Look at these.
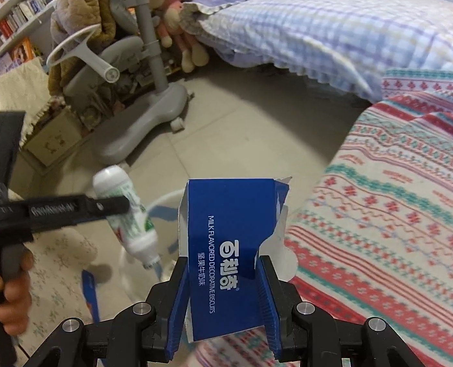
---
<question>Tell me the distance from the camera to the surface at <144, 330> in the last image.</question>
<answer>5.8 cm</answer>
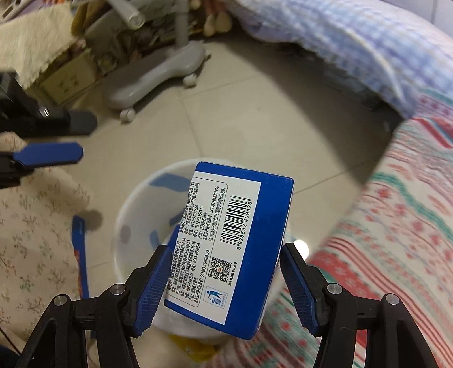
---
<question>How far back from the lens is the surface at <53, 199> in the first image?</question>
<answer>12.6 cm</answer>
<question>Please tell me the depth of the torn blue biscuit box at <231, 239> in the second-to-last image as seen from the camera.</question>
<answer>10.8 cm</answer>
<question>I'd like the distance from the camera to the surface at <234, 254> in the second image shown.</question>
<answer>9.9 cm</answer>
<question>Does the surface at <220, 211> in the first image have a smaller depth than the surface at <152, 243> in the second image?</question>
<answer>yep</answer>
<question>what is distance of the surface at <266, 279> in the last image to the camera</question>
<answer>9.0 cm</answer>
